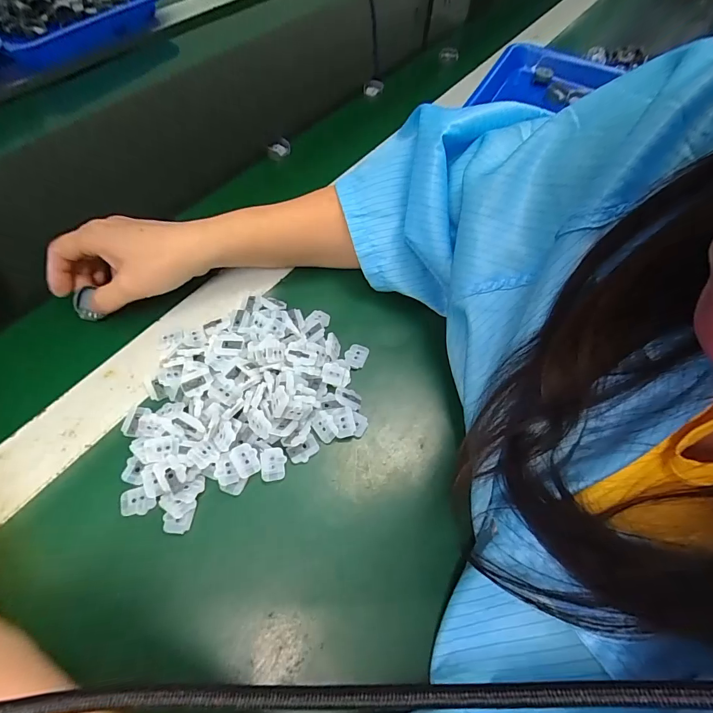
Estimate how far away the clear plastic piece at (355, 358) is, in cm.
31.5
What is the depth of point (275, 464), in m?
0.27
